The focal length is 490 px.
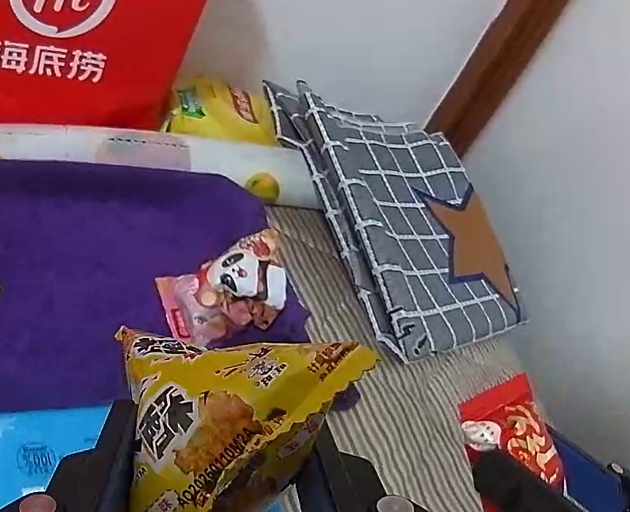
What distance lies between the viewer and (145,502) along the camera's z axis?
8.3 centimetres

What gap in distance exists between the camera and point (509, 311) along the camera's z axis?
0.54m

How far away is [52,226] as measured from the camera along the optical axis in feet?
1.05

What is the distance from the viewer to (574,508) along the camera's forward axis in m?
0.14

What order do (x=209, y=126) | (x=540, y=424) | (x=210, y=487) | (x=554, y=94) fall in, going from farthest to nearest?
(x=554, y=94), (x=209, y=126), (x=540, y=424), (x=210, y=487)

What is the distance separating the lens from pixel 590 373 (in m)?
0.56

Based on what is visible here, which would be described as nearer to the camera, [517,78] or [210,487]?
[210,487]

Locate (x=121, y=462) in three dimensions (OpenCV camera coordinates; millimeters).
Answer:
(-36, 39, 82)

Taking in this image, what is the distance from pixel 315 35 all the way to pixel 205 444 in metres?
0.55

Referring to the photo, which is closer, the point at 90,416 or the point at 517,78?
the point at 90,416

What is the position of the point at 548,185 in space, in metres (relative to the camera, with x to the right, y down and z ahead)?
(0.328, -0.099, 0.622)

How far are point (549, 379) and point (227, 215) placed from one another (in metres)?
0.49

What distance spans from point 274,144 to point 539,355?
449 millimetres

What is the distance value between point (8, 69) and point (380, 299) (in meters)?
0.37

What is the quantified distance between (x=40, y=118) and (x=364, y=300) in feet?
1.06

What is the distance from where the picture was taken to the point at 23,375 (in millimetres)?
236

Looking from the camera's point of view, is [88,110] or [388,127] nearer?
[88,110]

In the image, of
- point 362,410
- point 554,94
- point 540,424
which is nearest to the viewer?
point 540,424

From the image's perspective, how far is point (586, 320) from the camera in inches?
22.40

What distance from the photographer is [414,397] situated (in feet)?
1.29

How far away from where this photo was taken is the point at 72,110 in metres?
0.37

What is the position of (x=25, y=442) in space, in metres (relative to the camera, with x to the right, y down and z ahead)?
(-0.116, 0.076, 0.164)

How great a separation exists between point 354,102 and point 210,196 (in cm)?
33.2
